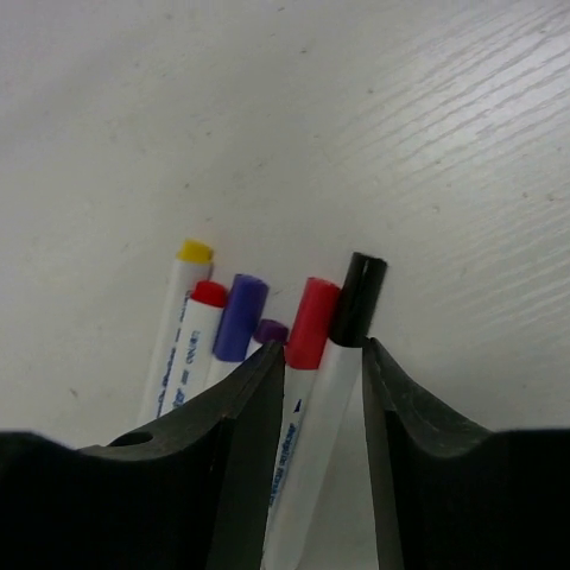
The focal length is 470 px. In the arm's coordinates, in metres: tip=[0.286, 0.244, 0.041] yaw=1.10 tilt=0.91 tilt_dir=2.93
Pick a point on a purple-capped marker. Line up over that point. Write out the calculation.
Purple-capped marker: at (271, 331)
Spot straight below the gripper: (330, 346)
Gap right in the picture ≈ -0.021 m
Gap up in the picture ≈ 0.005 m
Picture right, in the arm's axes = (cos(yaw), sin(yaw)) = (cos(1.10), sin(1.10)) = (0.454, 0.891)
Picture up, in the arm's axes = (-sin(yaw), cos(yaw)) = (-0.891, 0.454)
Move = gap right × picture right + gap up × picture up = -0.021 × (0.454, 0.891) + 0.005 × (-0.891, 0.454) = (-0.014, -0.016) m
Target = tip + move = (0.286, 0.244) + (-0.014, -0.016) = (0.272, 0.228) m
Length of the move = √((-0.014)² + (-0.016)²) = 0.021 m
Lined up to begin with (within 0.02 m)? 0.021 ≥ 0.02, so no
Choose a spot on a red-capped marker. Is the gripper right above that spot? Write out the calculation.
Red-capped marker: at (311, 321)
Spot straight below the gripper: (330, 346)
Gap right in the picture ≈ -0.005 m
Gap up in the picture ≈ 0.008 m
Picture right, in the arm's axes = (cos(yaw), sin(yaw)) = (cos(1.10), sin(1.10)) = (0.454, 0.891)
Picture up, in the arm's axes = (-sin(yaw), cos(yaw)) = (-0.891, 0.454)
Move = gap right × picture right + gap up × picture up = -0.005 × (0.454, 0.891) + 0.008 × (-0.891, 0.454) = (-0.009, -0.001) m
Target = tip + move = (0.286, 0.244) + (-0.009, -0.001) = (0.277, 0.243) m
Length of the move = √((-0.009)² + (-0.001)²) = 0.009 m
Lined up (within 0.02 m)? 0.009 < 0.02, so yes
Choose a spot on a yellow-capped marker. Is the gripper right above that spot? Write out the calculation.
Yellow-capped marker: at (195, 253)
Spot straight below the gripper: (330, 346)
Gap right in the picture ≈ -0.049 m
Gap up in the picture ≈ 0.032 m
Picture right, in the arm's axes = (cos(yaw), sin(yaw)) = (cos(1.10), sin(1.10)) = (0.454, 0.891)
Picture up, in the arm's axes = (-sin(yaw), cos(yaw)) = (-0.891, 0.454)
Move = gap right × picture right + gap up × picture up = -0.049 × (0.454, 0.891) + 0.032 × (-0.891, 0.454) = (-0.051, -0.029) m
Target = tip + move = (0.286, 0.244) + (-0.051, -0.029) = (0.235, 0.215) m
Length of the move = √((-0.051)² + (-0.029)²) = 0.059 m
Lined up (within 0.02 m)? 0.059 ≥ 0.02, so no
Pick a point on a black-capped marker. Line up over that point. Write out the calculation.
Black-capped marker: at (359, 297)
Spot straight below the gripper: (330, 346)
Gap right in the picture ≈ 0.011 m
Gap up in the picture ≈ 0.017 m
Picture right, in the arm's axes = (cos(yaw), sin(yaw)) = (cos(1.10), sin(1.10)) = (0.454, 0.891)
Picture up, in the arm's axes = (-sin(yaw), cos(yaw)) = (-0.891, 0.454)
Move = gap right × picture right + gap up × picture up = 0.011 × (0.454, 0.891) + 0.017 × (-0.891, 0.454) = (-0.010, 0.018) m
Target = tip + move = (0.286, 0.244) + (-0.010, 0.018) = (0.276, 0.262) m
Length of the move = √((-0.010)² + 0.018²) = 0.021 m
Lined up to begin with (within 0.02 m)? 0.021 ≥ 0.02, so no
